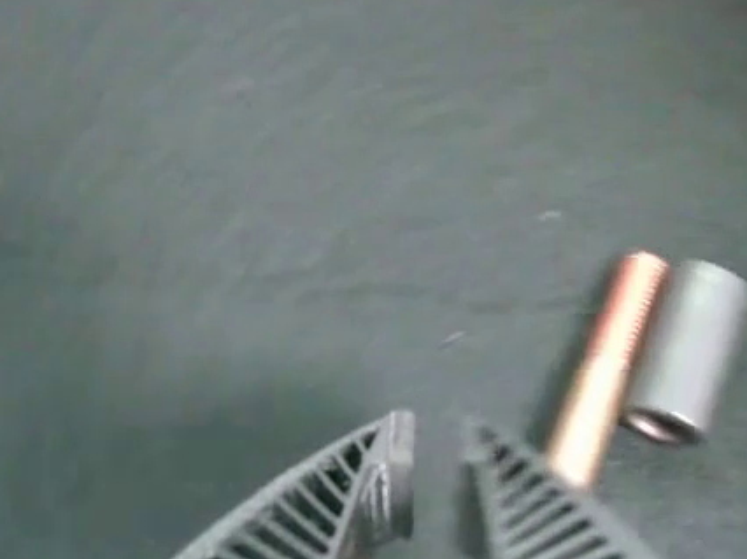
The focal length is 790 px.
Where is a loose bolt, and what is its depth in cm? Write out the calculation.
Location: (602, 368)
Endpoints: (580, 357), (628, 374)
Span in the image = sqrt((628 - 580)**2 + (374 - 357)**2) = 51 px
Actual span ~ 1.1 cm
Depth = focal length * actual span / span in the image = 790 * 1.1 / 51 = 17.0 cm
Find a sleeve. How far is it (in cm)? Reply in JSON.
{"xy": [684, 351], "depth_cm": 15.7}
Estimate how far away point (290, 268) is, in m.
0.181
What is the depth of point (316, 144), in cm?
19.4
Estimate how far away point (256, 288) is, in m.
0.179
